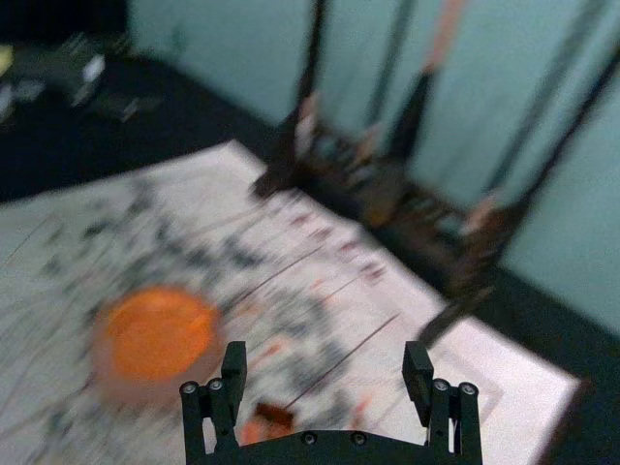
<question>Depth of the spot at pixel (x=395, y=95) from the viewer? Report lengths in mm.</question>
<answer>Maybe 453 millimeters.</answer>
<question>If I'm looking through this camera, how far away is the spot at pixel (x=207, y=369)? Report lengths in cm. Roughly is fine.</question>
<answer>27 centimeters from the camera.</answer>
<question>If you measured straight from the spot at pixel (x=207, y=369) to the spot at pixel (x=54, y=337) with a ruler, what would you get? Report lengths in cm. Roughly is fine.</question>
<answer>Around 12 centimeters.</answer>
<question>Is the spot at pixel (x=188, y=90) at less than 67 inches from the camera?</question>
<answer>Yes</answer>
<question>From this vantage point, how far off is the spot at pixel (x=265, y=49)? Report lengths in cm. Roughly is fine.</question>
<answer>About 59 centimeters from the camera.</answer>
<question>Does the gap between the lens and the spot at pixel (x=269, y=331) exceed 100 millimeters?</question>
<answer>Yes</answer>
